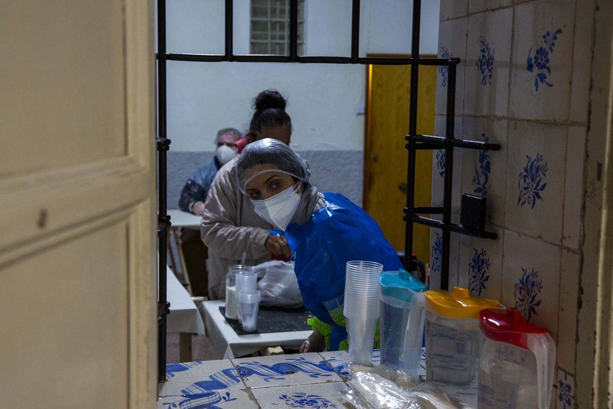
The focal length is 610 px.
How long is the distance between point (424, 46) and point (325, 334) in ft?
13.1

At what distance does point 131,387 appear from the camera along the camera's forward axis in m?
0.67

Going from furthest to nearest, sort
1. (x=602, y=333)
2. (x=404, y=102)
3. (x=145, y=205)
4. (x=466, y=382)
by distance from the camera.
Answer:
(x=404, y=102)
(x=466, y=382)
(x=602, y=333)
(x=145, y=205)

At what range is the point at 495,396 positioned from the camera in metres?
1.02

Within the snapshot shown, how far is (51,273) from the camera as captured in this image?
19.9 inches

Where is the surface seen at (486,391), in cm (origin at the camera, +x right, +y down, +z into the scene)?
(31, 32, 104)

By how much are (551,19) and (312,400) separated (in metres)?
0.80

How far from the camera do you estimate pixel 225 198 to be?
2.82m

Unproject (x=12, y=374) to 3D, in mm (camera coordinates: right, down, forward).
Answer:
(-224, 130, 461)

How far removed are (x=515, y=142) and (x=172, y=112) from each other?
455cm

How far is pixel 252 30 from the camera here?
17.6 feet

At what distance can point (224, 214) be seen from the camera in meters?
2.81

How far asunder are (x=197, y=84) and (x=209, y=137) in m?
0.47

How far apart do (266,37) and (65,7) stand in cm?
505

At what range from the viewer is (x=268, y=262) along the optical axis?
2.52 metres

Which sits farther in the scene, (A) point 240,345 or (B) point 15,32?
(A) point 240,345

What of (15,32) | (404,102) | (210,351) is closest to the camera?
(15,32)

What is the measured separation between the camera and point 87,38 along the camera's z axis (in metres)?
0.55

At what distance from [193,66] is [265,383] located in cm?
449

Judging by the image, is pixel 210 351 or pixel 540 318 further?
pixel 210 351

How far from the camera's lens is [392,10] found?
5.47 meters

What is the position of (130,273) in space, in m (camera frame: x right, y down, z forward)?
(-0.19, 0.07, 0.65)

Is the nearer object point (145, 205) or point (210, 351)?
point (145, 205)
